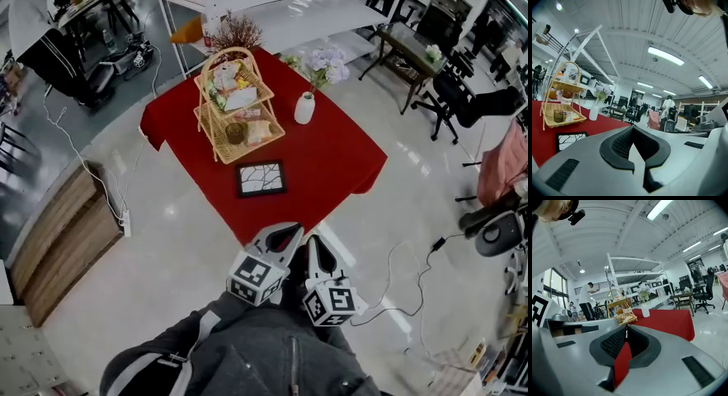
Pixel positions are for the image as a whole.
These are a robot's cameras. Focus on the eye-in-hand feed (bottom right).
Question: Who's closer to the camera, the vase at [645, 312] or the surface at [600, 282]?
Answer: The vase at [645, 312].

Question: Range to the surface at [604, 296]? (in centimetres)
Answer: About 572.1cm.

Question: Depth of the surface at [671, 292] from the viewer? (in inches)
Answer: About 73.5in.

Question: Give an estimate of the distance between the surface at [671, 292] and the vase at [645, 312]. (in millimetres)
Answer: About 1974mm.

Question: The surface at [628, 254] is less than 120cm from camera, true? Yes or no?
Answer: No.

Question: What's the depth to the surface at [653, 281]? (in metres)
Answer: About 1.611m.

